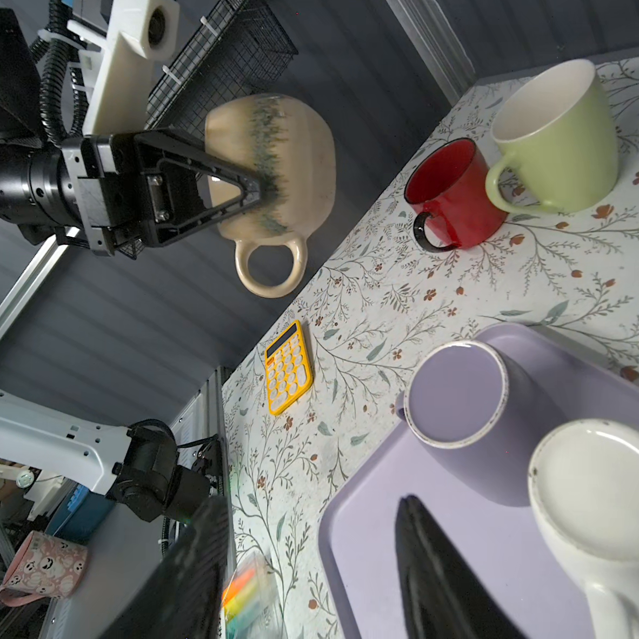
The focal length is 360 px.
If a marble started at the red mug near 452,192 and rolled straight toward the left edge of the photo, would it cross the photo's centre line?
yes

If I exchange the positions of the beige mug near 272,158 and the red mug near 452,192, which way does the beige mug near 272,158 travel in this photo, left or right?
right

